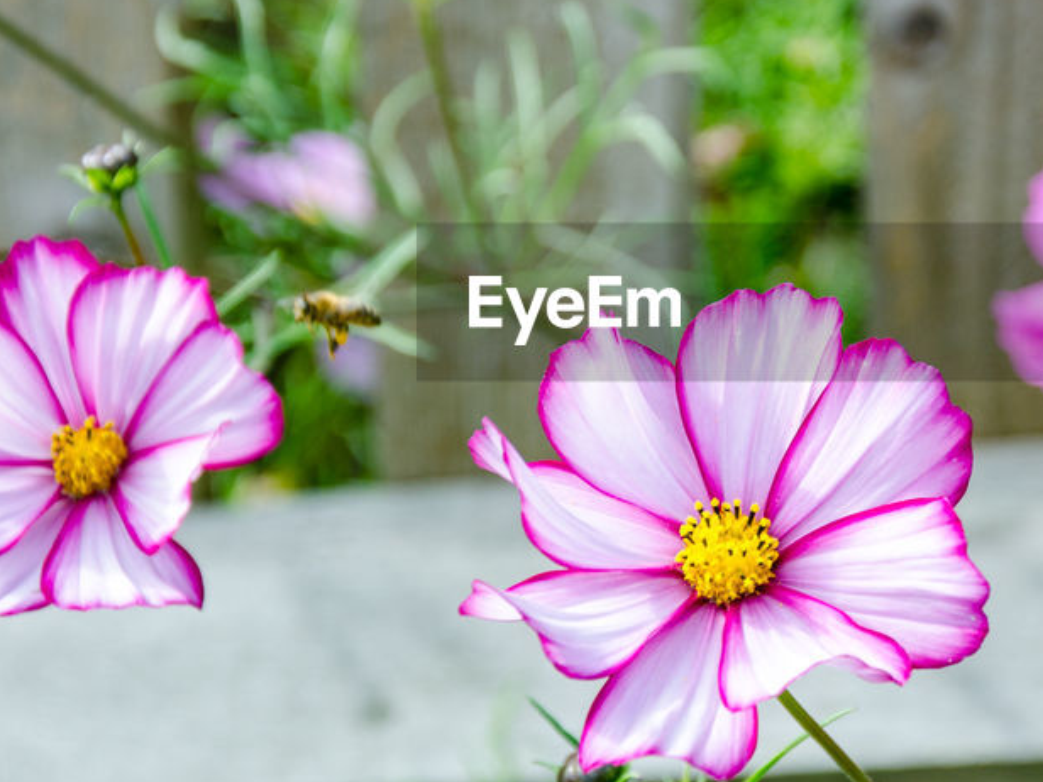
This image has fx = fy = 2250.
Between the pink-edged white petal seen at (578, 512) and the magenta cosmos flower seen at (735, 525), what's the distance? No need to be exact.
2 cm
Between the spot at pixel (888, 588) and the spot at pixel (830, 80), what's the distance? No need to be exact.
50 cm
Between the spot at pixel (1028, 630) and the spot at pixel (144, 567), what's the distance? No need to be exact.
29 cm
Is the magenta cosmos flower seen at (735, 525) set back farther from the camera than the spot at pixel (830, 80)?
No
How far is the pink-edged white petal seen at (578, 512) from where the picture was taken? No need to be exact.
31 cm
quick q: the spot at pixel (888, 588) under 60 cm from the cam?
Yes
